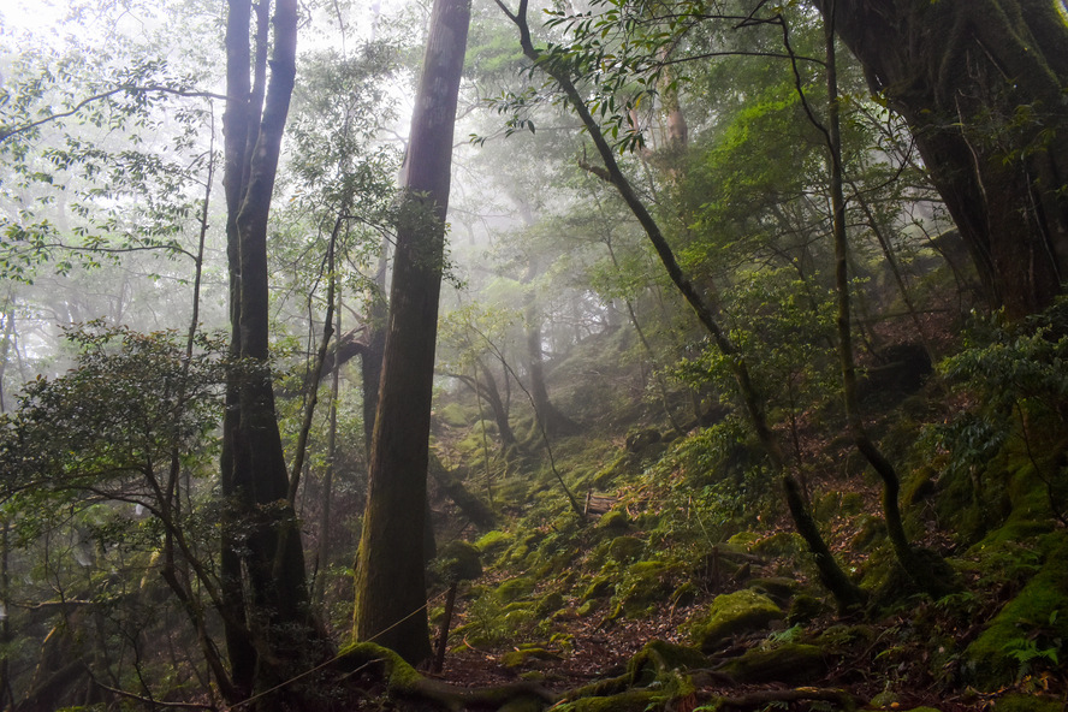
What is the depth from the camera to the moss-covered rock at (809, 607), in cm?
476.6
